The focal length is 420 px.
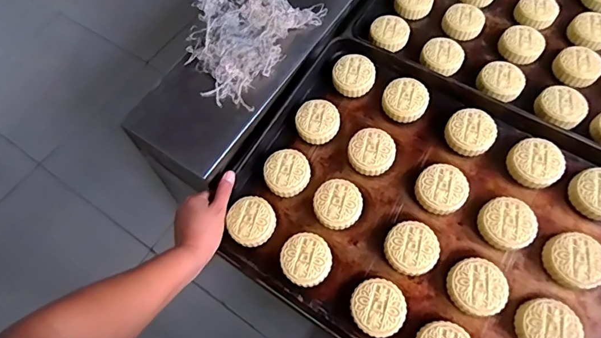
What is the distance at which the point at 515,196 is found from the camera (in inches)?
23.68

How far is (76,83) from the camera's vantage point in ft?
5.734

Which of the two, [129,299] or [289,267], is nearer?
[129,299]

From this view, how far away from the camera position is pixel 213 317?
4.452ft

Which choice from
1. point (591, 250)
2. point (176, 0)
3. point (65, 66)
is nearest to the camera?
point (591, 250)

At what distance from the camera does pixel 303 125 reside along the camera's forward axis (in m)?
0.631

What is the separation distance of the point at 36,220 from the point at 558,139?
1768mm

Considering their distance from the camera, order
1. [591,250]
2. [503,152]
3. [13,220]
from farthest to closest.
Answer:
[13,220]
[503,152]
[591,250]

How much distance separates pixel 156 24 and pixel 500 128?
1.773 metres

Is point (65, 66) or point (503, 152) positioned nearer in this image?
point (503, 152)

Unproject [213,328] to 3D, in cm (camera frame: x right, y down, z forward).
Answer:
(-27.3, 48.8, 135.3)

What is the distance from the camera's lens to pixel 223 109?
644 millimetres

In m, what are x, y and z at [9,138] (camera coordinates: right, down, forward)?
(-1.168, -0.126, 1.643)

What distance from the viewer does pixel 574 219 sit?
584 mm

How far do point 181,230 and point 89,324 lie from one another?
0.184 meters

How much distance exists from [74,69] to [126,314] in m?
1.684

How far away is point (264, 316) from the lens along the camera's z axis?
4.489ft

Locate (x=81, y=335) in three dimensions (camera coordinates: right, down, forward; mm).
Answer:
(-193, 145, 381)

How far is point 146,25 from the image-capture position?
6.365 feet

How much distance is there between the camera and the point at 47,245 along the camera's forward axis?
1703 mm

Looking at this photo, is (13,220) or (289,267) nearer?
(289,267)

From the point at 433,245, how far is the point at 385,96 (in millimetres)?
225

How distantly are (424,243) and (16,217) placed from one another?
1.621m
